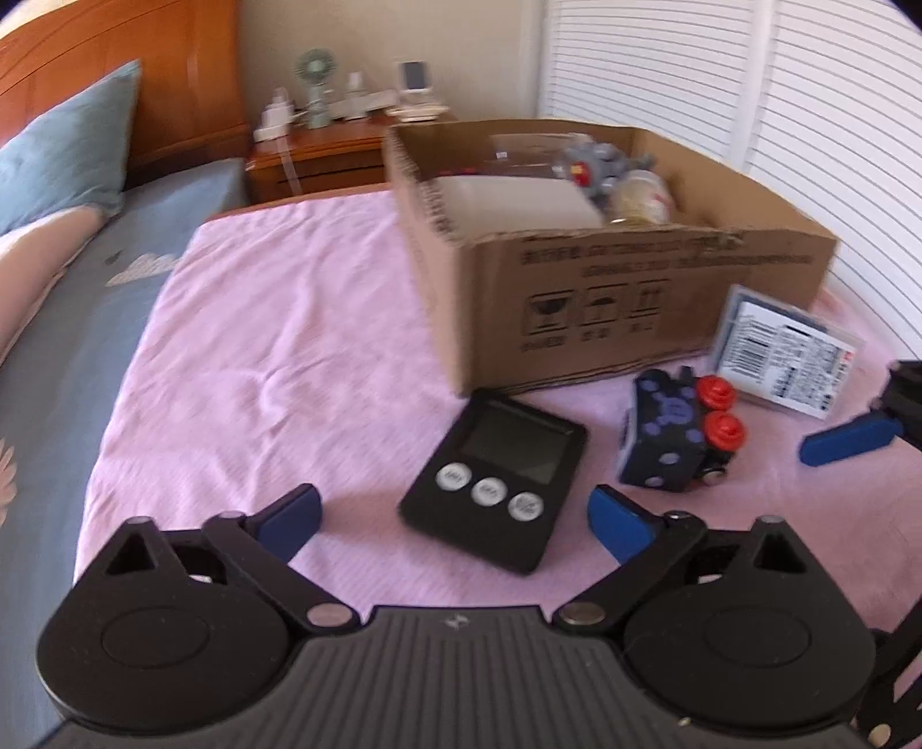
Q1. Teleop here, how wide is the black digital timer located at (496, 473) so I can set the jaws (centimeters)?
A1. 5.1 centimeters

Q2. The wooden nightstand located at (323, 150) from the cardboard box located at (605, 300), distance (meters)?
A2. 0.783 meters

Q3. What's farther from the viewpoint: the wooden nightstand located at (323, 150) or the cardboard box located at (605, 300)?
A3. the wooden nightstand

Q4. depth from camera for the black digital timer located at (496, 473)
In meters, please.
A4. 0.155 meters

